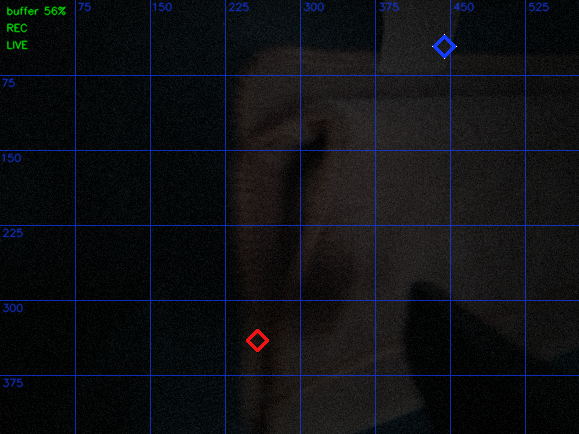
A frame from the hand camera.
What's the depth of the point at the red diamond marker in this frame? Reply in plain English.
Roughly 5.5 inches.

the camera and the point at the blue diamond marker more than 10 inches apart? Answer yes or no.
no

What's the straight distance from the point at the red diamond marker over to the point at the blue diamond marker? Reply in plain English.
roughly 4.9 inches

